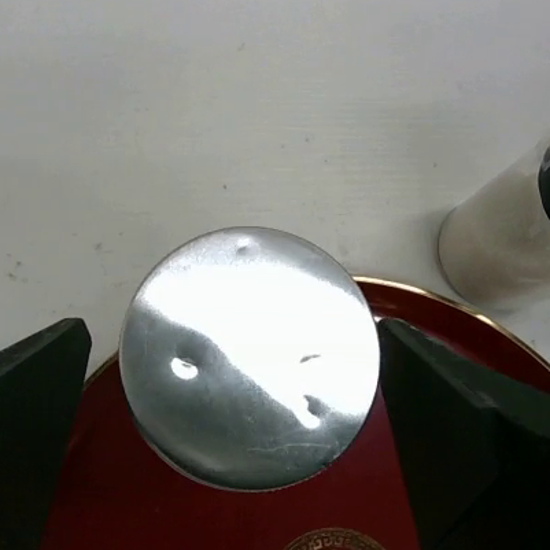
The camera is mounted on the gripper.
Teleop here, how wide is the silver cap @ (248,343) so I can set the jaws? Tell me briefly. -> Edge to edge, the silver cap @ (248,343) spans 57 mm.
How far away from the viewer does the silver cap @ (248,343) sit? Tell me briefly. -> The estimated depth of the silver cap @ (248,343) from the camera is 116 mm.
